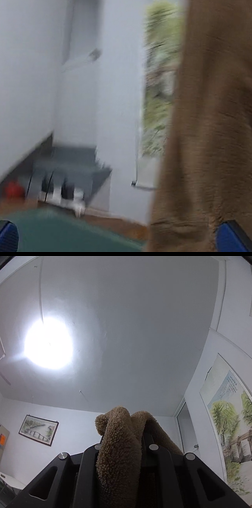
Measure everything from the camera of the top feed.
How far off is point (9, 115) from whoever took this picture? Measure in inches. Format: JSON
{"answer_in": 85.8}

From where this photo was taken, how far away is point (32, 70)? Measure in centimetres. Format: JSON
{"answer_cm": 239.1}

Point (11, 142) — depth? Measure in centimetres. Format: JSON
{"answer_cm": 218.9}

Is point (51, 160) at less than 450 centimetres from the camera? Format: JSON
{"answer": true}

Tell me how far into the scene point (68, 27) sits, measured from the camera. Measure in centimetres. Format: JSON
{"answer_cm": 267.9}

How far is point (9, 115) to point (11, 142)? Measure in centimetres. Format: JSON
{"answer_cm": 26.5}

